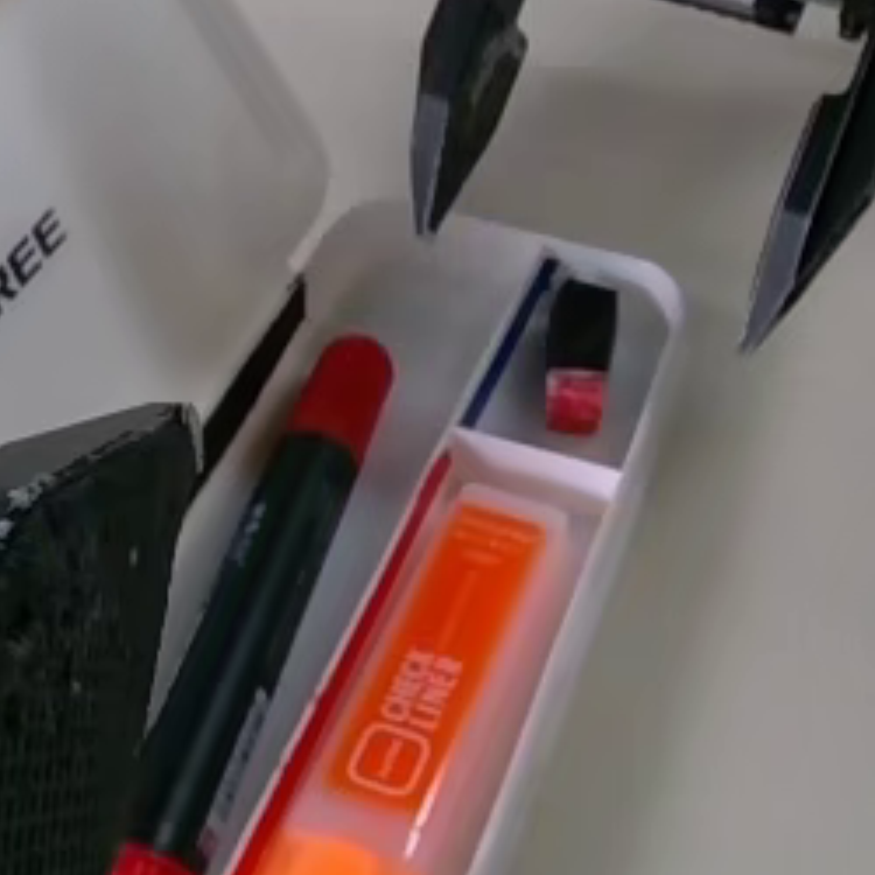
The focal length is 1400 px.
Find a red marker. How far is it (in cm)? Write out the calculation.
Location: (232, 670)
Opposite edges: (204, 609), (292, 643)
Apparent size = sqrt((292 - 204)**2 + (643 - 609)**2) = 94 px
Actual size ~ 1.7 cm
Depth = focal length * actual size / apparent size = 1400 * 1.7 / 94 = 25.3 cm
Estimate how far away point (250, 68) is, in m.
0.307
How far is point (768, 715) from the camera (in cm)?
26.1
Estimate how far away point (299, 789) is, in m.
0.231
